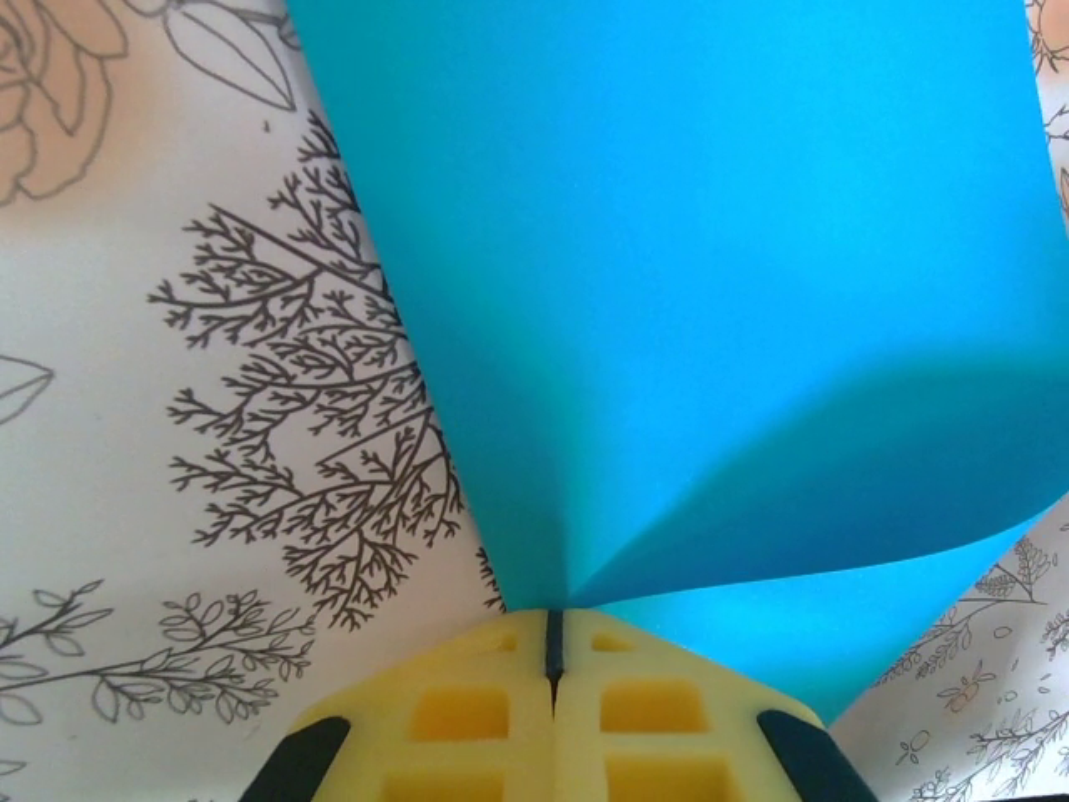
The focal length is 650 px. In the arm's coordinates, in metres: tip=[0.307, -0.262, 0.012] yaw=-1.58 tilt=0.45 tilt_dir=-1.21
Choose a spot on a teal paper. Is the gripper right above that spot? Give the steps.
Teal paper: pixel (725, 259)
Going straight down, the gripper lands at: (551, 637)
Offset right in the picture ≈ 0.027 m
Offset up in the picture ≈ 0.052 m
Picture right, in the arm's axes = (cos(yaw), sin(yaw)) = (cos(-1.58), sin(-1.58)) = (-0.009, -1.000)
Picture up, in the arm's axes = (-sin(yaw), cos(yaw)) = (1.000, -0.009)
Move = offset right × picture right + offset up × picture up = 0.027 × (-0.009, -1.000) + 0.052 × (1.000, -0.009) = (0.052, -0.027) m
Target = tip + move = (0.307, -0.262) + (0.052, -0.027) = (0.359, -0.289) m
Distance to move = √(0.052² + (-0.027)²) = 0.059 m
Lined up (within 0.02 m)? 0.059 ≥ 0.02, so no
